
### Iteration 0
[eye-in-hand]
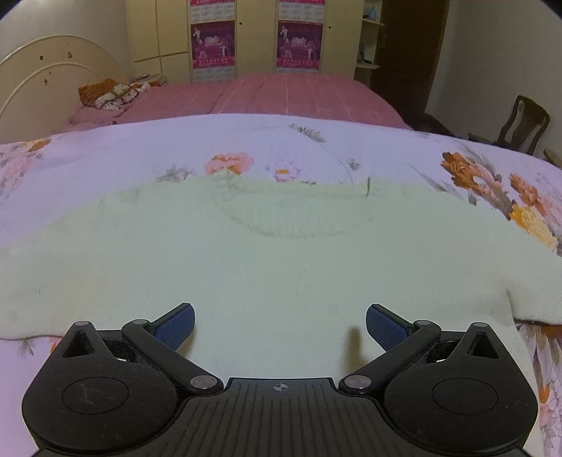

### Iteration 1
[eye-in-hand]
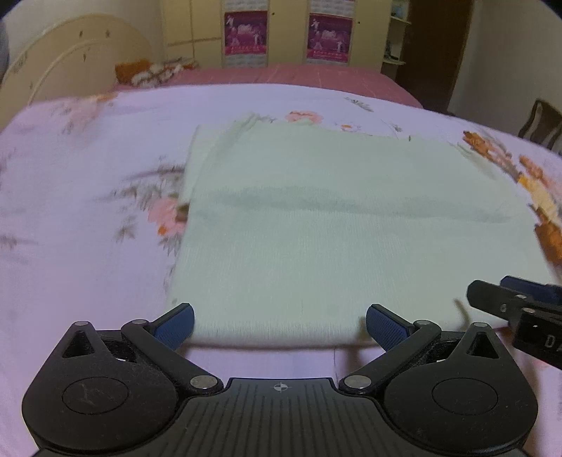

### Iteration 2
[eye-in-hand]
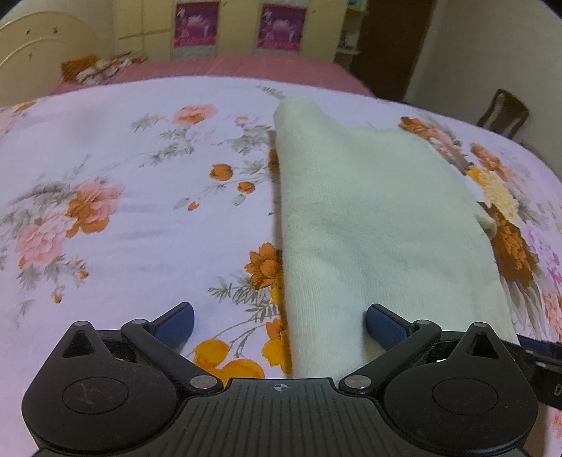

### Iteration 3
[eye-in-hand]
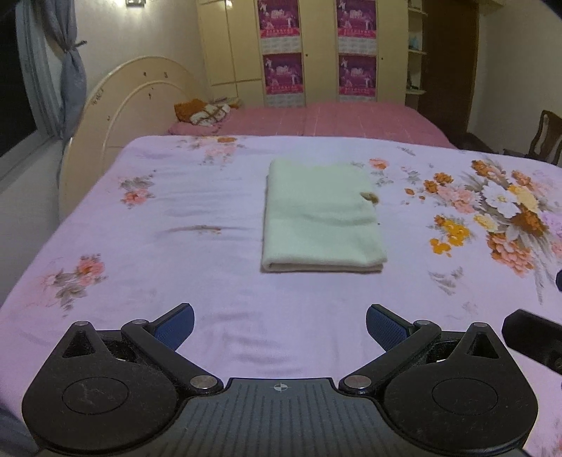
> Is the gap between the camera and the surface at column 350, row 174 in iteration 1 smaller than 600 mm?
Yes
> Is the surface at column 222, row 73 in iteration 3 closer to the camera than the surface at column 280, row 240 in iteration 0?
No
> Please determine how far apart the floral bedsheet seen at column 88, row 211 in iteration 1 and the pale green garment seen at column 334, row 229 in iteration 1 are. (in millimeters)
266 mm
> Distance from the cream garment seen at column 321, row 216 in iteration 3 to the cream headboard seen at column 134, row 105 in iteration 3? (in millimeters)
1447 mm
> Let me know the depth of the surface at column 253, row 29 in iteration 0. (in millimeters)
1720 mm
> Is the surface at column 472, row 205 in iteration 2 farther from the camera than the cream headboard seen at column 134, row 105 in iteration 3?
No
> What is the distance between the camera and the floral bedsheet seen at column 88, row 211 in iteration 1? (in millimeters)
239 mm
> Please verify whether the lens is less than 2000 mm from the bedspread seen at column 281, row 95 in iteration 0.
Yes
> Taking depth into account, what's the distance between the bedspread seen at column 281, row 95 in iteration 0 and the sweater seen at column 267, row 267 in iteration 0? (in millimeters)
1375 mm
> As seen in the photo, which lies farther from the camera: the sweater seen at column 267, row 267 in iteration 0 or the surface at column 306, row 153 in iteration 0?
The surface at column 306, row 153 in iteration 0
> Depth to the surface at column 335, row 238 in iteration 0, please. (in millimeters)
271 mm
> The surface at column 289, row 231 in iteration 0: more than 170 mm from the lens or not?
Yes
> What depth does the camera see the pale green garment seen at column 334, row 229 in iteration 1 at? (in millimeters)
233 mm
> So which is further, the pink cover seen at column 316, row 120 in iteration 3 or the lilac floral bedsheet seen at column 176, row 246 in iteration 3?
The pink cover
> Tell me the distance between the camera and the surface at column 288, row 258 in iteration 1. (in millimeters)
210 mm
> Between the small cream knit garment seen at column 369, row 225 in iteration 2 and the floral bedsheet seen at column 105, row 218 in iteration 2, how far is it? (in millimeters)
197 mm
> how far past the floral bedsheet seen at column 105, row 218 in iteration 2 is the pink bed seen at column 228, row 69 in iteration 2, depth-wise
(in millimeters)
1056 mm
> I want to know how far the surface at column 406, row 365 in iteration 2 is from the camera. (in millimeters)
70 mm
